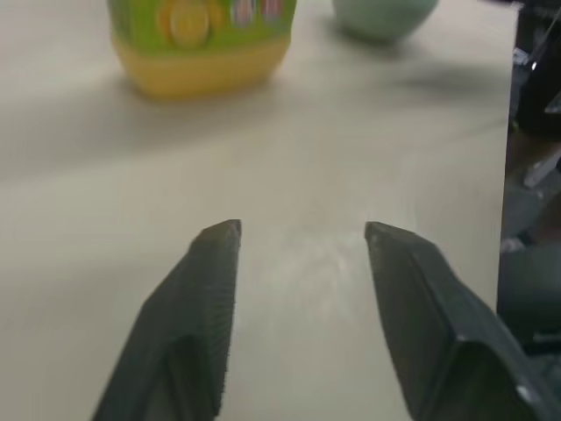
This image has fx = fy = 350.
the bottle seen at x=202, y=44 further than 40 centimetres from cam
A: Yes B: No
B
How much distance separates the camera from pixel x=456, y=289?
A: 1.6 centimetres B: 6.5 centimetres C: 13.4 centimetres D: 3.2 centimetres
B
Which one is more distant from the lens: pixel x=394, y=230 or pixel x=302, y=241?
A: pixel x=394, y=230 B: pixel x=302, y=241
B
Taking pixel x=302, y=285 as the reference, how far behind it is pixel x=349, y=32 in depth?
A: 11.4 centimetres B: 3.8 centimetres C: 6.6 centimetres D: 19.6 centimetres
D
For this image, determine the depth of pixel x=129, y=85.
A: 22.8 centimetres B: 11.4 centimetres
A
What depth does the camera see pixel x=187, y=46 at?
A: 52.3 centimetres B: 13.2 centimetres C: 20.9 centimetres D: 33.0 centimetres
C
